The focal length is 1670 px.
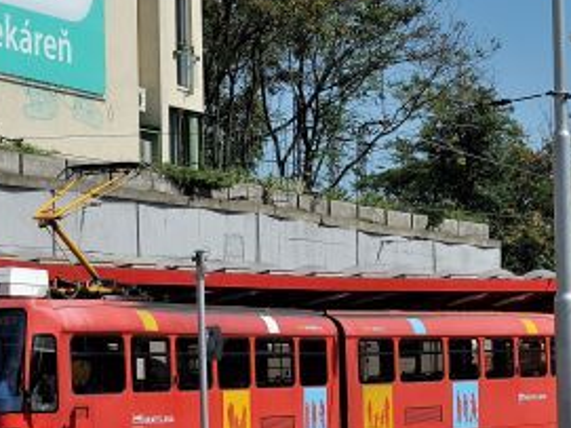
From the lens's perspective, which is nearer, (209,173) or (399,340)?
(399,340)

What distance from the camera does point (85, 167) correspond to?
27.5m

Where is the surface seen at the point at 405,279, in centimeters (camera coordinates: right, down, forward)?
(255, 139, 3543)

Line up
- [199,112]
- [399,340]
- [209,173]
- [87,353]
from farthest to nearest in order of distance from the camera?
1. [199,112]
2. [209,173]
3. [399,340]
4. [87,353]

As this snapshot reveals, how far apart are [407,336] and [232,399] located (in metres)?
6.21

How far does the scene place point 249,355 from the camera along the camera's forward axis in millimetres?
27593

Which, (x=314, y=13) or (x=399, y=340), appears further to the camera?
(x=314, y=13)

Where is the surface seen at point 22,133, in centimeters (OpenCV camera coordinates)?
(-615, -186, 3948)

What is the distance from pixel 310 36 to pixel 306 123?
5.40m

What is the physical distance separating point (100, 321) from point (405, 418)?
10090 mm

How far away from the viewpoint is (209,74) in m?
58.6

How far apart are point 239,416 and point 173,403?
2.16m

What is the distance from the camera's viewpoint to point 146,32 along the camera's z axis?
154ft

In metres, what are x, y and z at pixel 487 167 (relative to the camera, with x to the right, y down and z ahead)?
(8.26, -1.90, 68.13)

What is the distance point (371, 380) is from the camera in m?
31.3

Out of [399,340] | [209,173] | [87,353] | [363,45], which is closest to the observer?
[87,353]

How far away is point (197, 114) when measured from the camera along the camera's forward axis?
48963 millimetres

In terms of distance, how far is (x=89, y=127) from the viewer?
4226 centimetres

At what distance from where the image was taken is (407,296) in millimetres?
37284

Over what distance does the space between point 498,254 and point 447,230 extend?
143 inches

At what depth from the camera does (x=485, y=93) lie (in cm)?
6261

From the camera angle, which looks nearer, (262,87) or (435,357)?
(435,357)

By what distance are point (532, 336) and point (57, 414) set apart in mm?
15399
